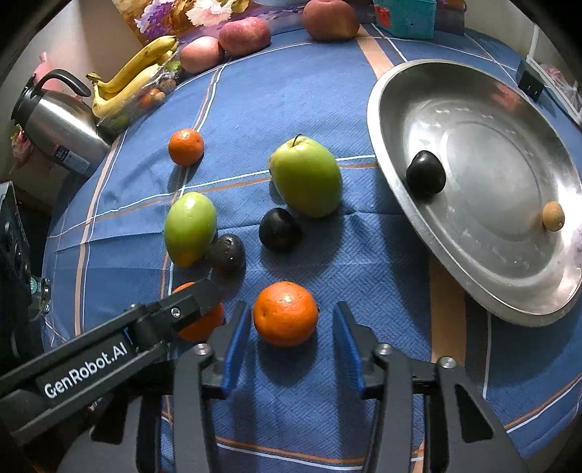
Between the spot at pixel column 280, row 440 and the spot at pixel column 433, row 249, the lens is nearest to the spot at pixel column 433, row 249.
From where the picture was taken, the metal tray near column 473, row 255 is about 0.109 meters away.
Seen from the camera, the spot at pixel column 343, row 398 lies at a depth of 0.112 meters.
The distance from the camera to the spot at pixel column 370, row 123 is 0.117 meters.
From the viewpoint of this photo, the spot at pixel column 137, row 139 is 0.254 meters away.
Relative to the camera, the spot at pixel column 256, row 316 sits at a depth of 0.115 meters.
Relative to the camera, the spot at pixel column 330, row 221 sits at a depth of 0.142 meters.
